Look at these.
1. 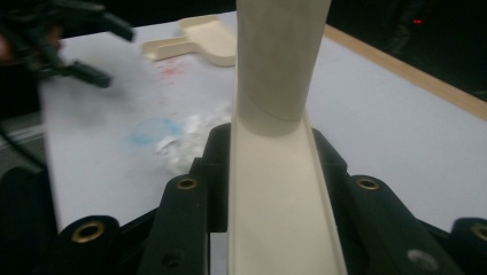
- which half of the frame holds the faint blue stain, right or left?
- left
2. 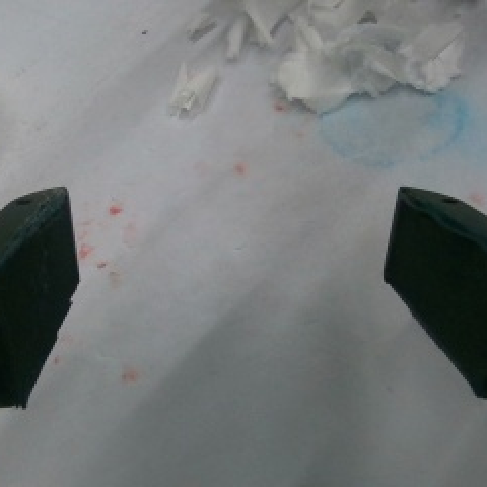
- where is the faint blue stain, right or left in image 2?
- right
